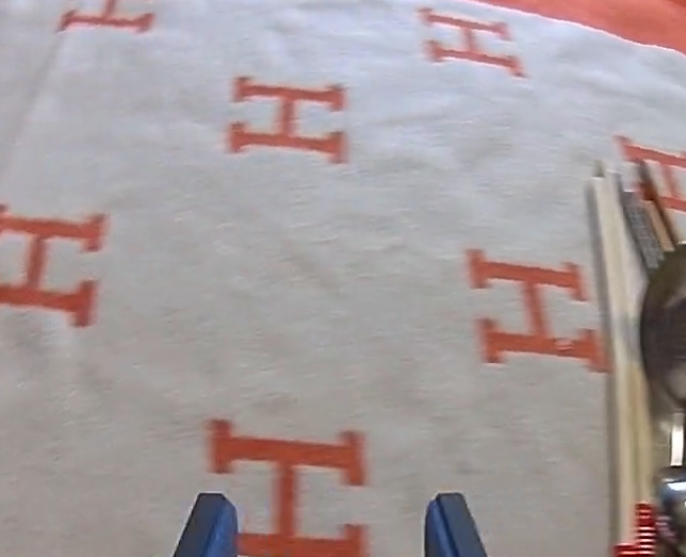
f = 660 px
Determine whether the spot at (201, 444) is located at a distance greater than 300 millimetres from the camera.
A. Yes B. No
B
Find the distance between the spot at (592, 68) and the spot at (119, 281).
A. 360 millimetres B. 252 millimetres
B
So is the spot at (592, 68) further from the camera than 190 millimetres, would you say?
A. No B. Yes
B
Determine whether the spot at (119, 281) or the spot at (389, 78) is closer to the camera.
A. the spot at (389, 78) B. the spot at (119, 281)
B
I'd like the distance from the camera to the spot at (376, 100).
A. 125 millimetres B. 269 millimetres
B
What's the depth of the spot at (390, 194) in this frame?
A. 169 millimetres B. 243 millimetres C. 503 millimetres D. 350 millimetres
B
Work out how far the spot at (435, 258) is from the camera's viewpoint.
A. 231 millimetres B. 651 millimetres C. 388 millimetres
A
